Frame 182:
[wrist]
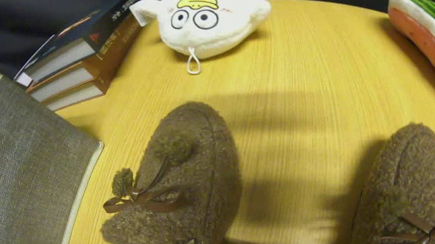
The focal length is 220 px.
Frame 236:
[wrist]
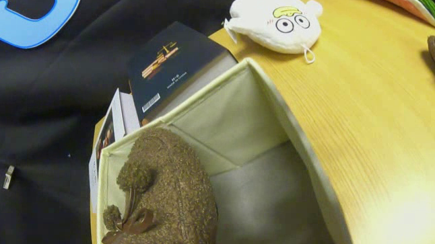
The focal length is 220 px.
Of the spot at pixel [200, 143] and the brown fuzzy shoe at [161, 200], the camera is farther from the spot at pixel [200, 143].
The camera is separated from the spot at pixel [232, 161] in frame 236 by thirty centimetres.
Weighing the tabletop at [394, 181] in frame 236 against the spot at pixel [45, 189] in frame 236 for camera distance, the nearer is the tabletop at [394, 181] in frame 236.
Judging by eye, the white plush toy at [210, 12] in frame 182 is twenty-four centimetres from the camera.
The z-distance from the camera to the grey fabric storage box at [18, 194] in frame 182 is fourteen centimetres.
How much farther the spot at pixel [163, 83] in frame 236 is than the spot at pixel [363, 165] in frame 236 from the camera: ten centimetres.
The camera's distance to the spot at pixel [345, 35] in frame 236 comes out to thirty-five centimetres.
